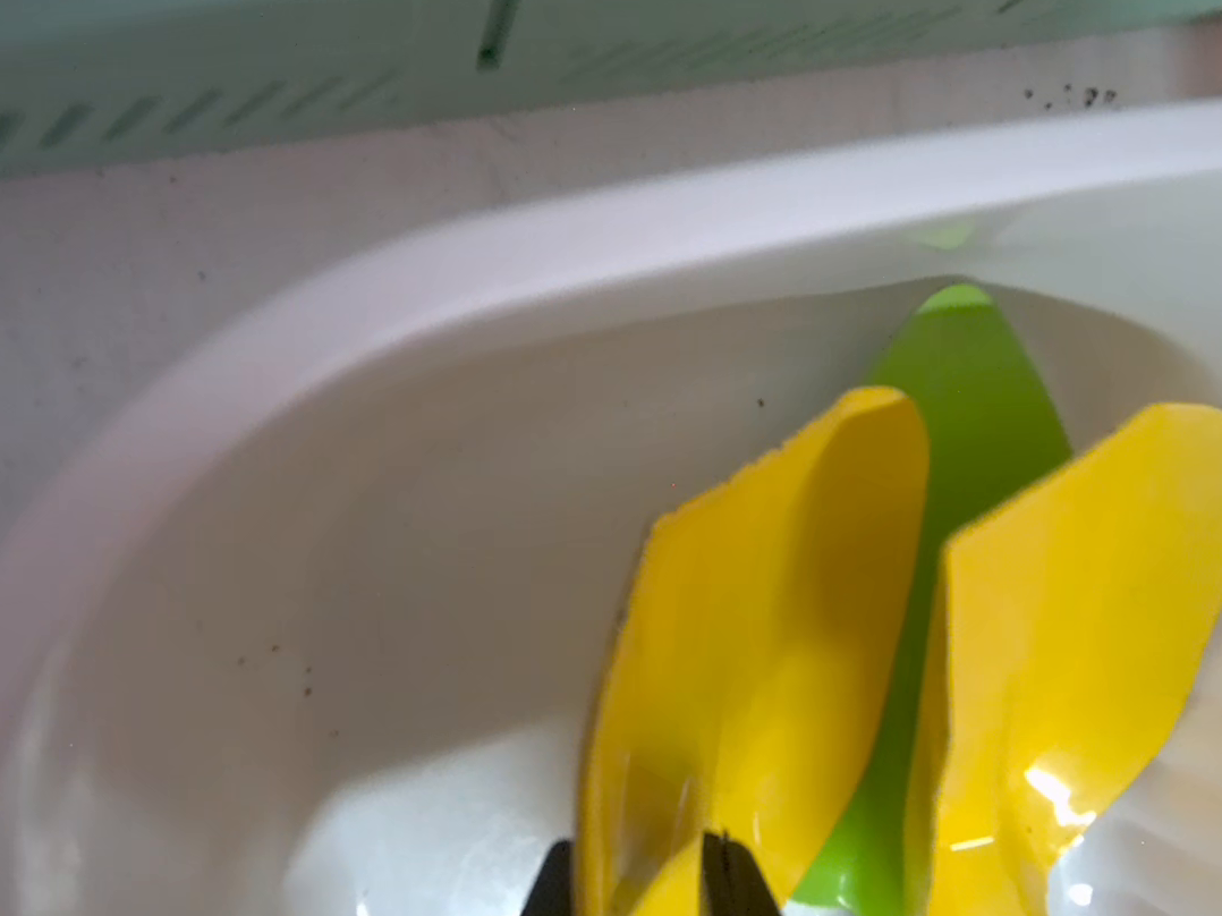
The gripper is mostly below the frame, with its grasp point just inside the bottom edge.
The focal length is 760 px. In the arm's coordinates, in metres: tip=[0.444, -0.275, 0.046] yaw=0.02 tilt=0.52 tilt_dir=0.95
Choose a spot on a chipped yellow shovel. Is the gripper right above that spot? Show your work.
Chipped yellow shovel: at (726, 746)
Where the gripper would land: (583, 775)
Error right in the image ≈ 0.015 m
Error up in the image ≈ 0.012 m
Image right, in the arm's axes = (cos(yaw), sin(yaw)) = (cos(0.02), sin(0.02)) = (1.000, 0.020)
Image up, in the arm's axes = (-sin(yaw), cos(yaw)) = (-0.020, 1.000)
Move = error right × image right + error up × image up = 0.015 × (1.000, 0.020) + 0.012 × (-0.020, 1.000) = (0.015, 0.012) m
Goal = tip + move = (0.444, -0.275) + (0.015, 0.012) = (0.459, -0.263) m
Length of the move = √(0.015² + 0.012²) = 0.019 m
Lined up (within 0.02 m)? 0.019 < 0.02, so yes
